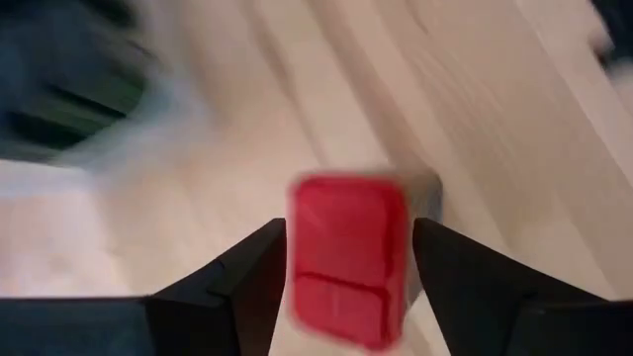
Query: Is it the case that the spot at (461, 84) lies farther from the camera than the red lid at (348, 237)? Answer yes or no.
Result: Yes
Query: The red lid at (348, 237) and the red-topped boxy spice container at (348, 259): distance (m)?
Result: 0.008 metres
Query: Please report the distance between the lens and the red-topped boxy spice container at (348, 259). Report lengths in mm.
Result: 118 millimetres
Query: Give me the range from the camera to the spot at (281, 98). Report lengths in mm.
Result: 253 millimetres
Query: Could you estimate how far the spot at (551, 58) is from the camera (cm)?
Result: 23.1 centimetres
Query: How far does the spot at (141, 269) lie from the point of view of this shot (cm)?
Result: 25.6 centimetres
